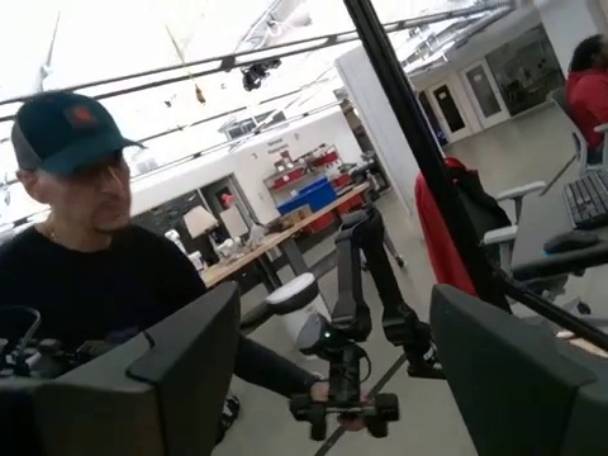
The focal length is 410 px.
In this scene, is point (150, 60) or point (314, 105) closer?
point (150, 60)

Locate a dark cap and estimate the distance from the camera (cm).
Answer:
[76, 131], 59.8 cm

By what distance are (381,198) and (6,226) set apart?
4460mm

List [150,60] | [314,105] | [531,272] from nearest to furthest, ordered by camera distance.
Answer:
[531,272]
[150,60]
[314,105]

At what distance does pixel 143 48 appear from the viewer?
369.6cm

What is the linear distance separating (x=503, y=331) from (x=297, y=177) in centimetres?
531.2

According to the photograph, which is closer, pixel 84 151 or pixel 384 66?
pixel 84 151

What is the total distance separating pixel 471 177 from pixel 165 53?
316.9cm

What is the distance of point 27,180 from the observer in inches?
24.11

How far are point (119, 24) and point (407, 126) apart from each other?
3.372m

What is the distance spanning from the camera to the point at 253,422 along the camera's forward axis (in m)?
2.980

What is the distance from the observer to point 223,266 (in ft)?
11.238

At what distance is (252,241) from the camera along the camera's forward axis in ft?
12.150

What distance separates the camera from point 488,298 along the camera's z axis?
0.743 meters

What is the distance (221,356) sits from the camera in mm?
87

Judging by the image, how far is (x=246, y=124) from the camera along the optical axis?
5303 millimetres

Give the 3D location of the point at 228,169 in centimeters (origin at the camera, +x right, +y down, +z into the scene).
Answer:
(-96.2, -75.1, 523.1)

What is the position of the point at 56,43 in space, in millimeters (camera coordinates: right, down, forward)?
(-1851, -1378, 3018)
